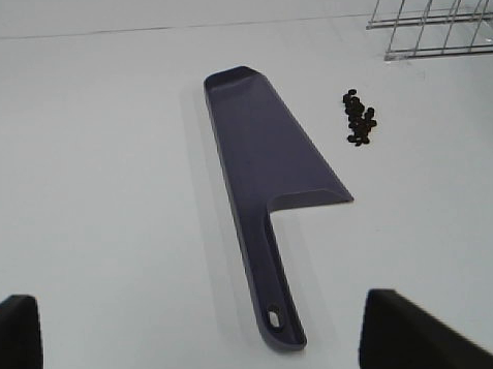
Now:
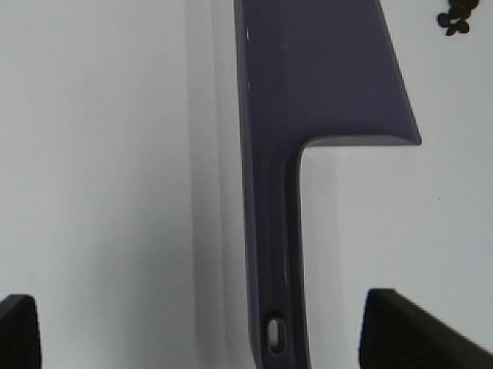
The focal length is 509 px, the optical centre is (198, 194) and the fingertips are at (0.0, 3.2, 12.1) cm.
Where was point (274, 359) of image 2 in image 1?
[276, 333]
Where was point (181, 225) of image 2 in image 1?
[198, 261]
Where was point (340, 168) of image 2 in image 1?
[302, 221]
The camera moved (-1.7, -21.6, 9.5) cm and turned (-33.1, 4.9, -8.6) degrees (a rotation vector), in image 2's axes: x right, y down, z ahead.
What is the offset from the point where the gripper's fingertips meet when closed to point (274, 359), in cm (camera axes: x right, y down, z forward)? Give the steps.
Match in image 1: (276, 333)
Lens distortion: small
With the camera's turn undone = (276, 333) rotated by (33.1, -4.9, 8.6) degrees = (232, 38)
Shift in y = 38 - 359 = -321 px
Pixels from centre = 38 - 194 = -156 px
Depth = (focal length * move down - pixels from centre * move ahead) / shift = (509 * (-21.6) - (-156) * 9.5) / (-321) = (-10994.4 - (-1482)) / (-321) = -9512.4 / (-321) = 29.6 cm
Right of the camera = (x - centre x) * depth / focal length = (274 - 198) * 29.6 / 509 = 4.4 cm
Down from the camera = (y - centre y) * depth / focal length = (359 - 194) * 29.6 / 509 = 9.6 cm
Offset = (right, down, depth) - fingertips = (4.4, 9.6, 29.6) - (0.0, 3.2, 12.1) = (4.4, 6.4, 17.5) cm
Would closing now pinch that exact spot? no
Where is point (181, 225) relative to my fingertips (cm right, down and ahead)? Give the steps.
Match in image 1: (198, 261)
Lens distortion: small
With the camera's turn undone = (198, 261) rotated by (33.1, -4.9, 8.6) degrees = (164, -54)
Shift in y = -54 - 225 = -279 px
Pixels from centre = -54 - 194 = -248 px
Depth = (focal length * move down - pixels from centre * move ahead) / shift = (509 * (-21.6) - (-248) * 9.5) / (-279) = (-10994.4 - (-2356)) / (-279) = -8638.4 / (-279) = 31.0 cm
Right of the camera = (x - centre x) * depth / focal length = (181 - 198) * 31.0 / 509 = -1.0 cm
Down from the camera = (y - centre y) * depth / focal length = (225 - 194) * 31.0 / 509 = 1.9 cm
Offset = (right, down, depth) - fingertips = (-1.0, 1.9, 31.0) - (0.0, 3.2, 12.1) = (-1.0, -1.3, 18.9) cm
Would closing now pinch that exact spot? no
